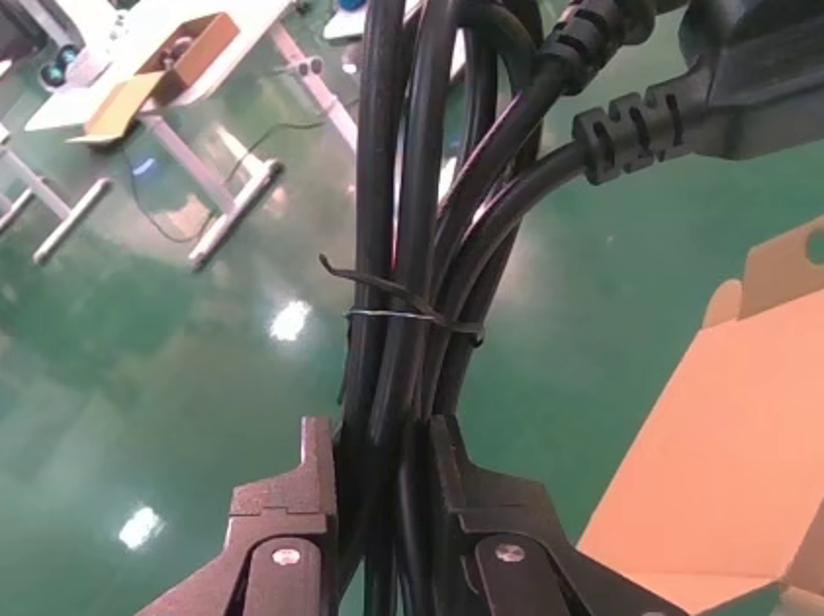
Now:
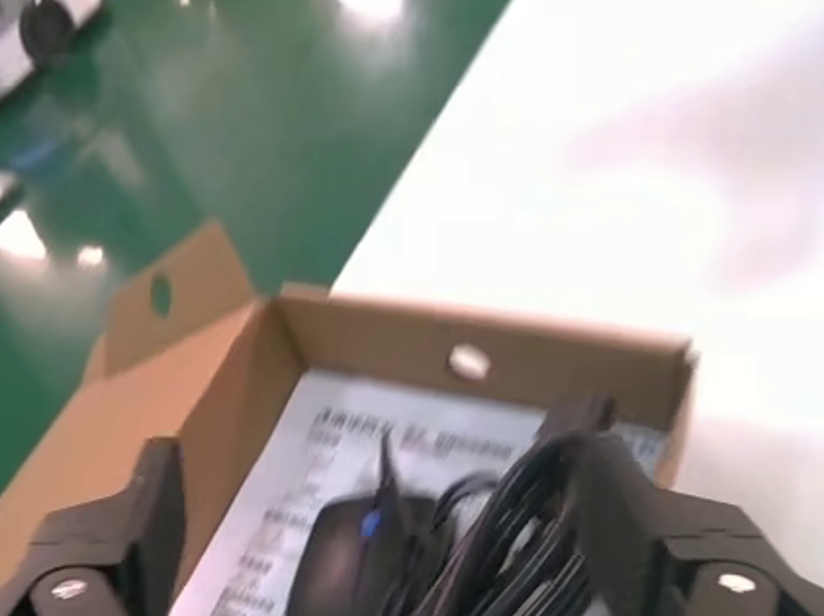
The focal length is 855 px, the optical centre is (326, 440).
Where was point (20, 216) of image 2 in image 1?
hidden
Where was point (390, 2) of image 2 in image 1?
out of view
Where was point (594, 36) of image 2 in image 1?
out of view
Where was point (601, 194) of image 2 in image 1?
out of view
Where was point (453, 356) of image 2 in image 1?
out of view
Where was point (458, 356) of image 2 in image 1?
out of view
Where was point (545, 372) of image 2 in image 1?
out of view
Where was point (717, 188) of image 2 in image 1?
out of view
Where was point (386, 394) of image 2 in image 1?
out of view
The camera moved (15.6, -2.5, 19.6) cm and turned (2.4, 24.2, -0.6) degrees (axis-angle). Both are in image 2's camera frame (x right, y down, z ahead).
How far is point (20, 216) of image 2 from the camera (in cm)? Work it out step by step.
Match in image 1: hidden, so can't triangulate
Depth by eye ≈ 208.7 cm
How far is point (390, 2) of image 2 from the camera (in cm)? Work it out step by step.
Match in image 1: out of view, so can't triangulate
Depth by eye ≈ 227.3 cm
